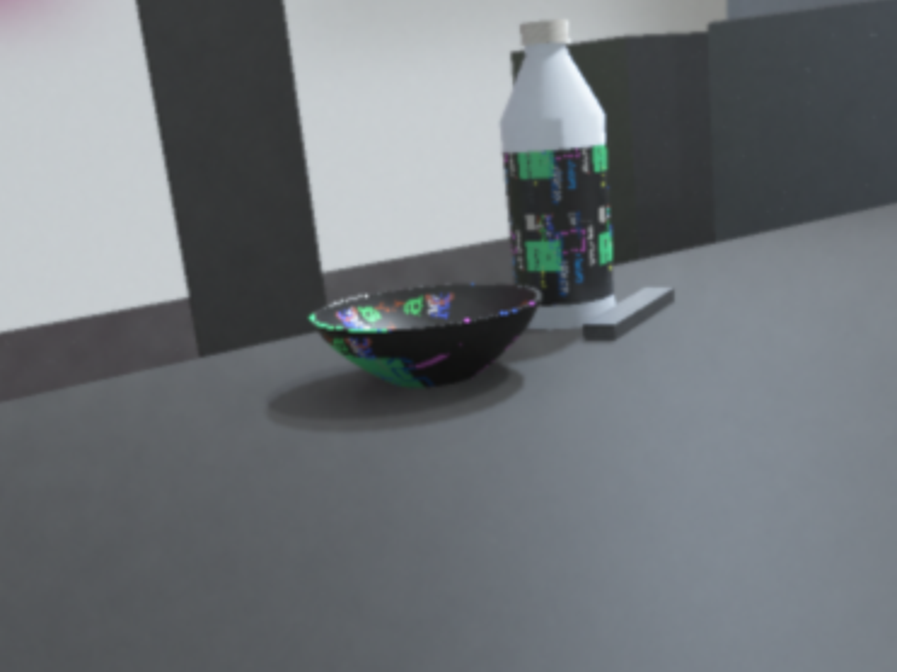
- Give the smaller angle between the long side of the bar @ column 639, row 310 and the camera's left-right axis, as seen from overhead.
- 61°
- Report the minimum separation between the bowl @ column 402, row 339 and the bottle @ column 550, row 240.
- 5.7 cm
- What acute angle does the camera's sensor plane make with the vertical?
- 12°
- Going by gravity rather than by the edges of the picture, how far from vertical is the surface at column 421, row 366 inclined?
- 48°
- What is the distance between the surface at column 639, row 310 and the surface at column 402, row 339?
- 20.4 cm
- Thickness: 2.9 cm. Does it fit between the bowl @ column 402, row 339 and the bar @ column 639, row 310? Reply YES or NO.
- YES
